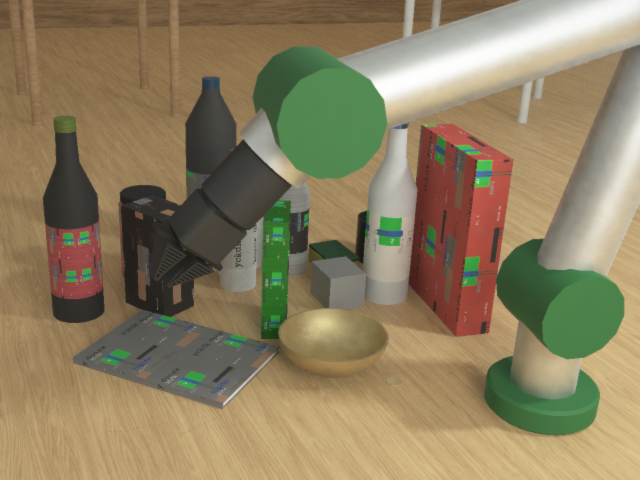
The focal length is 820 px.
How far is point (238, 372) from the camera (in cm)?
109.9
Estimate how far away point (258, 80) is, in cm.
85.8
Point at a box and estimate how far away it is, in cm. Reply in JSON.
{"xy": [458, 226], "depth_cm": 120.0}
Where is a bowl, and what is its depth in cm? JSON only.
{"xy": [333, 341], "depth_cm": 118.8}
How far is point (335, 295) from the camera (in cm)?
128.5
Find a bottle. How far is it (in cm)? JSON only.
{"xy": [72, 232], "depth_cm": 116.8}
